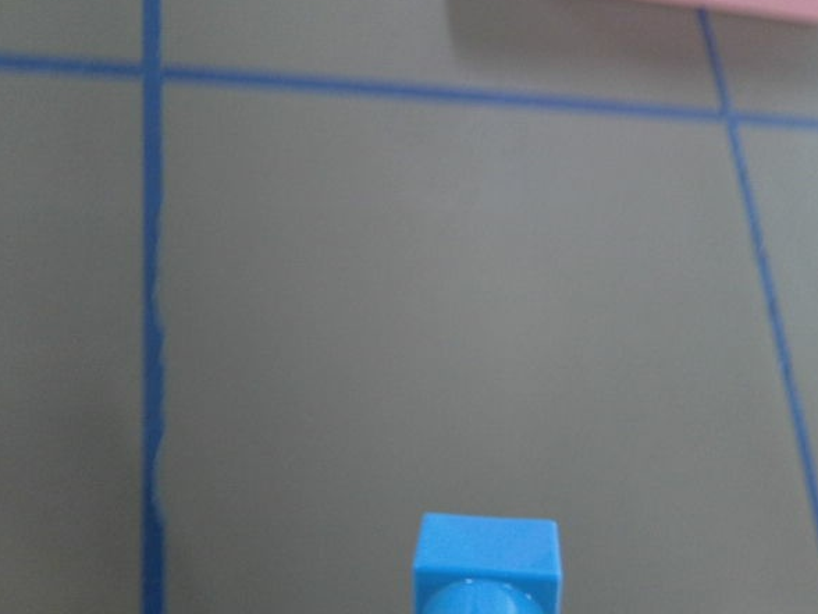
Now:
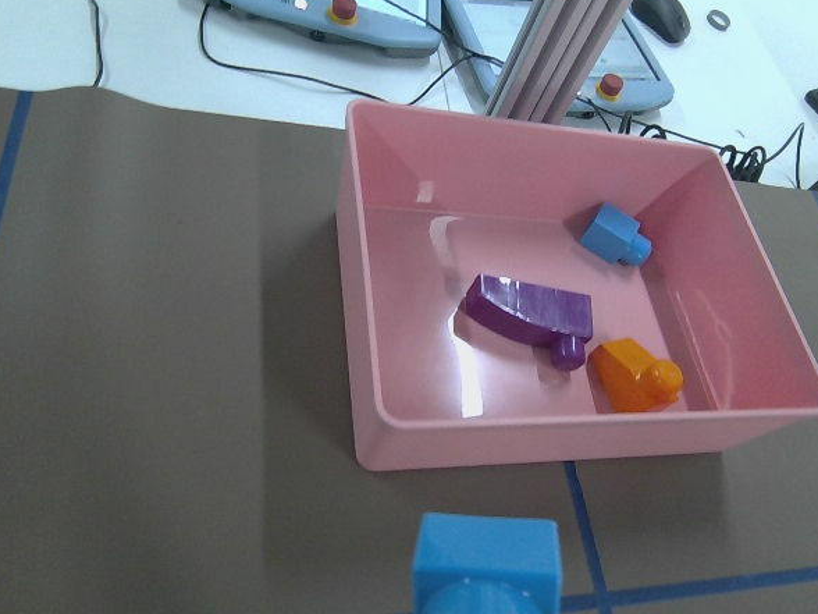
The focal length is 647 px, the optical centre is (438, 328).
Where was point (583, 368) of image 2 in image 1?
out of view
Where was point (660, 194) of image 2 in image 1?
out of view
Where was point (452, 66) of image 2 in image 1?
out of view
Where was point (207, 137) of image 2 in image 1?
out of view
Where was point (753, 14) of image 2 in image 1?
out of view
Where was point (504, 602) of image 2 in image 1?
moved
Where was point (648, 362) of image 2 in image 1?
out of view
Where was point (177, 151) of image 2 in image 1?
out of view
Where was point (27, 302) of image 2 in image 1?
out of view
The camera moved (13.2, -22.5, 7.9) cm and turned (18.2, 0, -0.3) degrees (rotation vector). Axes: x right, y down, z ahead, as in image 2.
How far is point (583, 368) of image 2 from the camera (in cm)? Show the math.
Match in image 1: out of view, so can't triangulate
Depth ~ 52.4 cm
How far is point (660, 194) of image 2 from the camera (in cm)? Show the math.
Match in image 1: out of view, so can't triangulate
Depth ~ 59.2 cm
